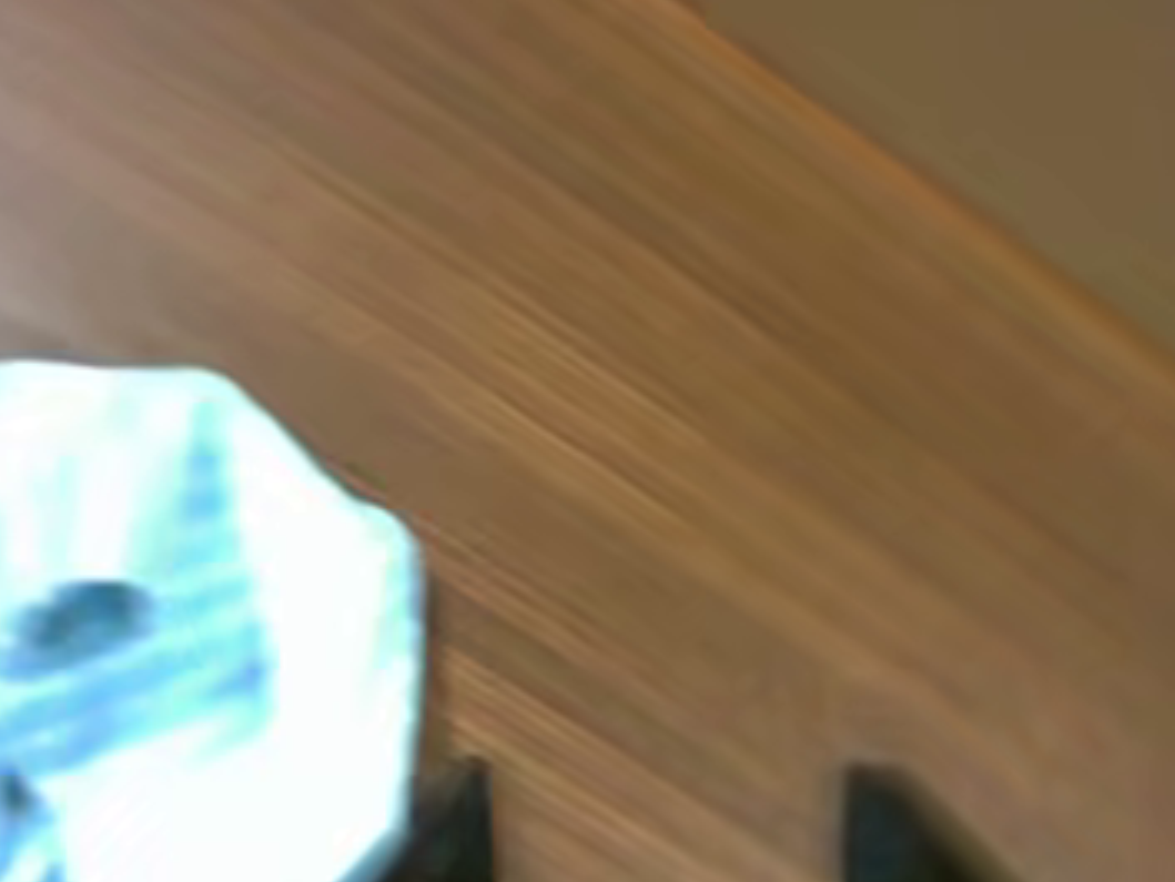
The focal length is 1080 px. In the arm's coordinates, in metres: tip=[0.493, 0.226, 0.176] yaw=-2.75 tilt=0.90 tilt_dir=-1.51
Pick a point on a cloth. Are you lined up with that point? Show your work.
Cloth: at (34, 750)
Going straight down, the gripper lands at: (396, 845)
Offset right in the image ≈ -0.078 m
Offset up in the image ≈ 0.017 m
Image right, in the arm's axes = (cos(yaw), sin(yaw)) = (cos(-2.75), sin(-2.75)) = (-0.924, -0.382)
Image up, in the arm's axes = (-sin(yaw), cos(yaw)) = (0.382, -0.924)
Move = offset right · image right + offset up · image up = -0.078 · (-0.924, -0.382) + 0.017 · (0.382, -0.924) = (0.079, 0.014) m
Target = tip + move = (0.493, 0.226) + (0.079, 0.014) = (0.572, 0.240) m
Length of the move = √(0.079² + 0.014²) = 0.080 m
Lined up (within 0.02 m)? 0.080 ≥ 0.02, so no
